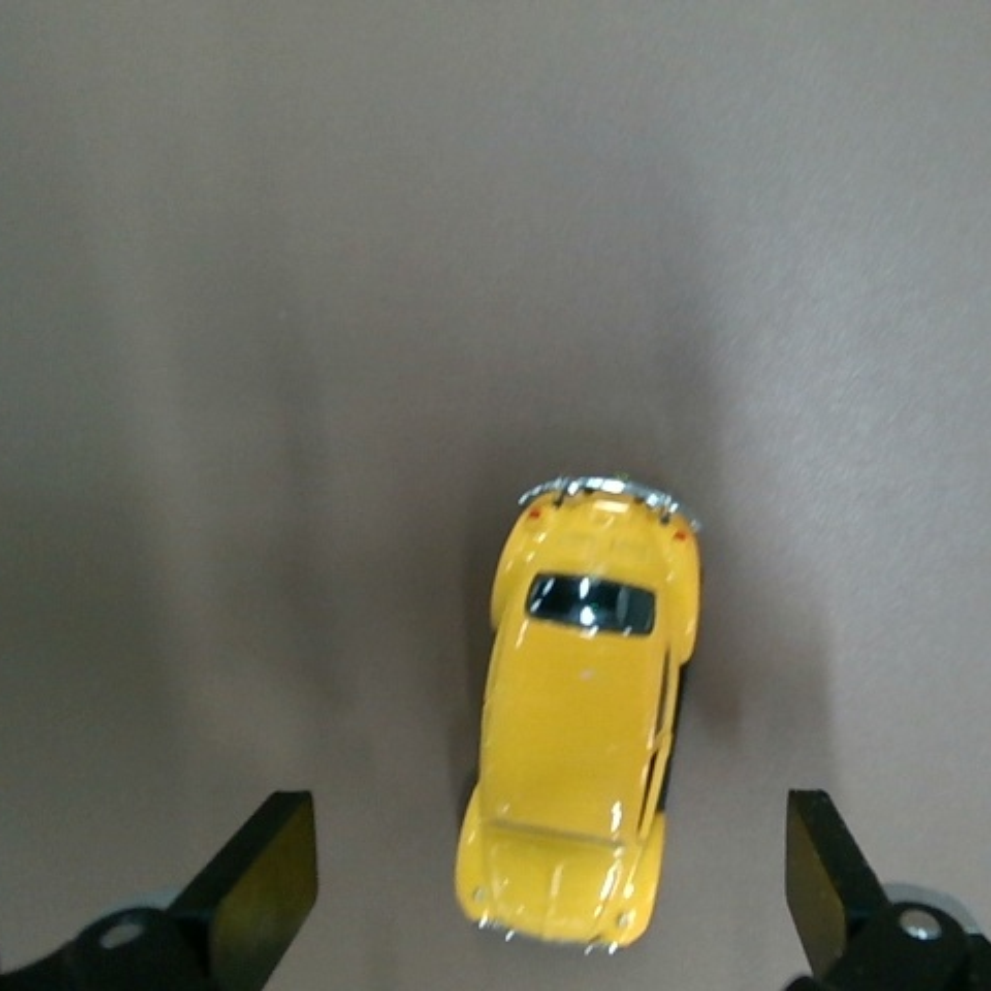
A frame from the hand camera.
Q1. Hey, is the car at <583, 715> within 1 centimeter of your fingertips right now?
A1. no

